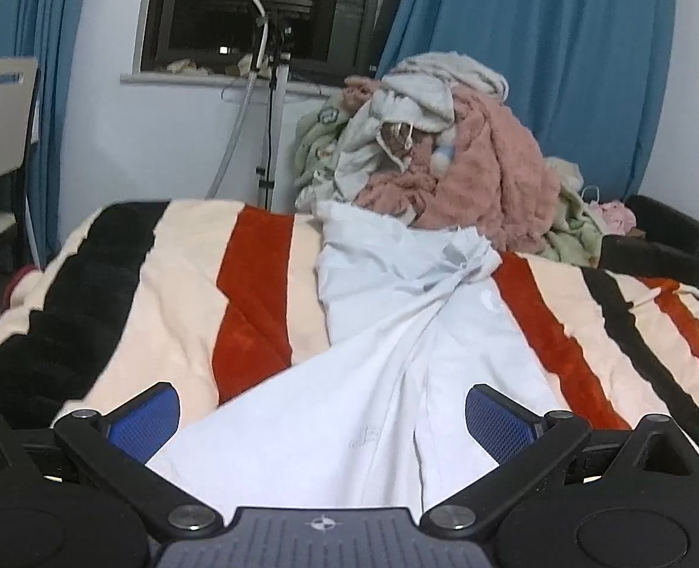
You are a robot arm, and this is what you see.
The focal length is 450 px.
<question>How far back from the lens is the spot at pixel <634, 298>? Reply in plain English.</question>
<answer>The camera sees the spot at pixel <634, 298> at a depth of 72 cm.</answer>
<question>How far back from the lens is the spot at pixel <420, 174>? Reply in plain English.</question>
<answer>The camera sees the spot at pixel <420, 174> at a depth of 127 cm.</answer>
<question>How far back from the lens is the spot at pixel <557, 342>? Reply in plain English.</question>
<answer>The camera sees the spot at pixel <557, 342> at a depth of 54 cm.</answer>
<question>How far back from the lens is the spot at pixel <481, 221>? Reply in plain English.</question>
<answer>The camera sees the spot at pixel <481, 221> at a depth of 119 cm.</answer>
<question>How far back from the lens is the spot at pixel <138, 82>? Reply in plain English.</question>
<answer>The camera sees the spot at pixel <138, 82> at a depth of 149 cm.</answer>
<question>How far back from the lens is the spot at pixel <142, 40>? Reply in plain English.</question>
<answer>The camera sees the spot at pixel <142, 40> at a depth of 144 cm.</answer>
